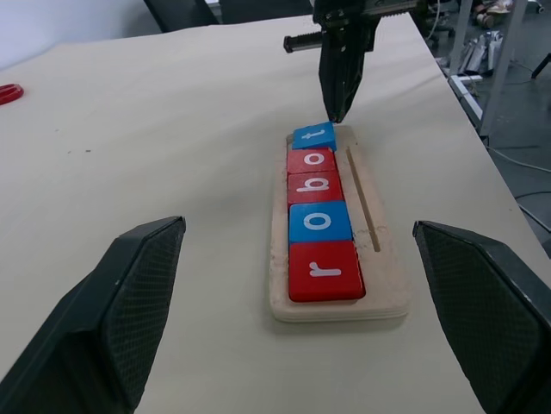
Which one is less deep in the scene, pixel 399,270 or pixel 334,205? pixel 399,270
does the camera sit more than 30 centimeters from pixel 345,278 no
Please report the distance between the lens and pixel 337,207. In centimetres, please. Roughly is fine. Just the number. 20
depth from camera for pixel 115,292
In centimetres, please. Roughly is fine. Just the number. 6
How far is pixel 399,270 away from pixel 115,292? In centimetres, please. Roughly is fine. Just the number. 14
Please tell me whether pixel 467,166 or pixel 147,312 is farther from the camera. pixel 467,166
